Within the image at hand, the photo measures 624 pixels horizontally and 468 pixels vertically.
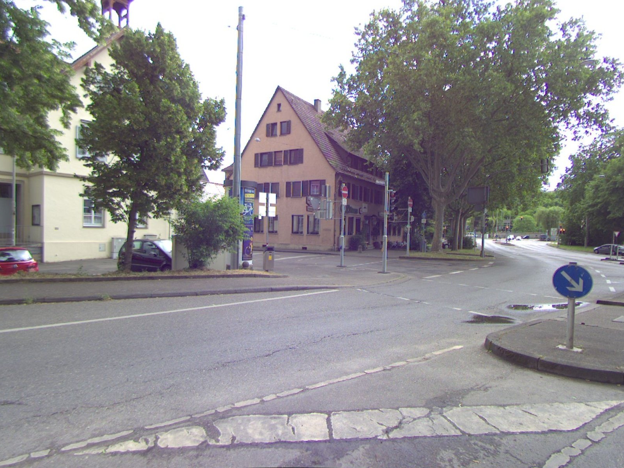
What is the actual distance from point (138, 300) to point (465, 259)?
21.9 m

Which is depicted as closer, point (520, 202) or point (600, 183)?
point (520, 202)

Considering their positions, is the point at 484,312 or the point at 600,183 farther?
the point at 600,183

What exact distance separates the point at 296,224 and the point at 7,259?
2427cm

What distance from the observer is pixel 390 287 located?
36.4ft

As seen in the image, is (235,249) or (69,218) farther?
(69,218)

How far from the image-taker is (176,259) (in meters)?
13.3

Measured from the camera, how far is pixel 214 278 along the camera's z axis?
34.5ft

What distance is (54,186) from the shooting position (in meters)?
20.0

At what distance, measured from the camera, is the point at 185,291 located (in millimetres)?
8796

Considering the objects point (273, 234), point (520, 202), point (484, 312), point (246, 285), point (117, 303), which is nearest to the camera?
point (117, 303)

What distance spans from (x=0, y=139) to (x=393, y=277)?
43.8ft

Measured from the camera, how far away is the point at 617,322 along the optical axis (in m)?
6.99

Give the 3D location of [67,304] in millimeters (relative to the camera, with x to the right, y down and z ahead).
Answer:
(-4647, 1286, 7072)

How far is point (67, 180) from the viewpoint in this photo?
67.3ft

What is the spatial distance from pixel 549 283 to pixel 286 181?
30.6 metres

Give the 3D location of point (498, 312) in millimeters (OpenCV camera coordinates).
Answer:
(3815, 1552, 8071)

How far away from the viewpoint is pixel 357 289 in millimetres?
10490

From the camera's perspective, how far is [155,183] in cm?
991

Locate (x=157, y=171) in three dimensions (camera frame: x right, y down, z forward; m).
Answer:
(-4.12, -1.60, 10.07)

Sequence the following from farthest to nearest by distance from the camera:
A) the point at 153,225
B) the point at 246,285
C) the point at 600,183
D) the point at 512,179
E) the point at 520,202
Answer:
the point at 600,183 → the point at 520,202 → the point at 512,179 → the point at 153,225 → the point at 246,285

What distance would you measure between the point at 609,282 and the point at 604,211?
188 ft

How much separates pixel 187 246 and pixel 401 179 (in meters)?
30.5
